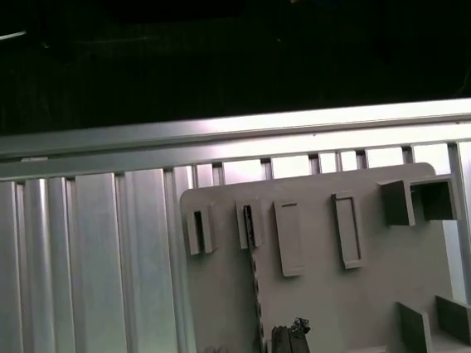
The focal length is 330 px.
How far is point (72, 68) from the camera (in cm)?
102.8
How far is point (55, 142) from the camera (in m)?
0.260
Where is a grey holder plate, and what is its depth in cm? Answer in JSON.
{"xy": [351, 253], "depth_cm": 25.0}
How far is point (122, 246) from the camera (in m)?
0.259
